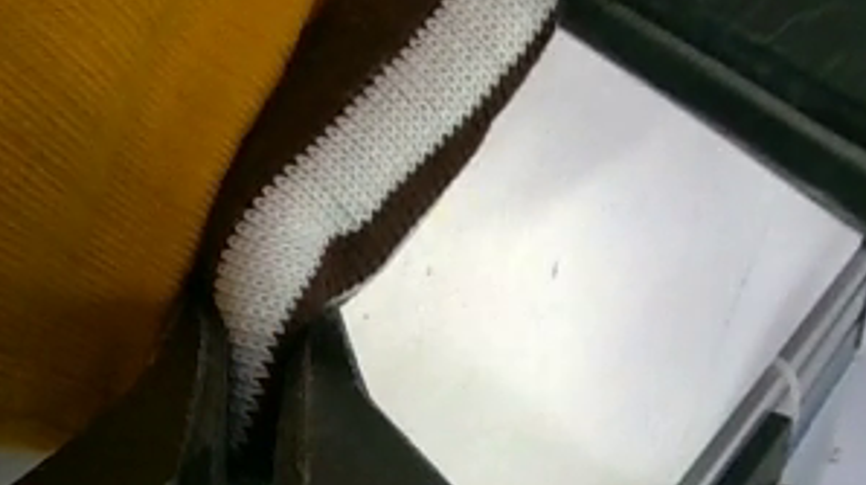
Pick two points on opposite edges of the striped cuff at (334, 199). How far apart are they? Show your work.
True span ~ 2.2 cm
Endpoints: (245, 143), (400, 241)
Span in the image = sqrt((400 - 245)**2 + (241 - 143)**2) = 183 px
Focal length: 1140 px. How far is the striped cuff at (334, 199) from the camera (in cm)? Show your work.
Distance = focal length * true span / span in the image = 1140 * 2.2 / 183 = 13.7 cm
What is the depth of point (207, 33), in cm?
13.0
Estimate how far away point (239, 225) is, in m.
0.132
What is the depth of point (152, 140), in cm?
12.5
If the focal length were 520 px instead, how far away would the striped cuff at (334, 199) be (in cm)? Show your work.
Distance = focal length * true span / span in the image = 520 * 2.2 / 183 = 6.3 cm
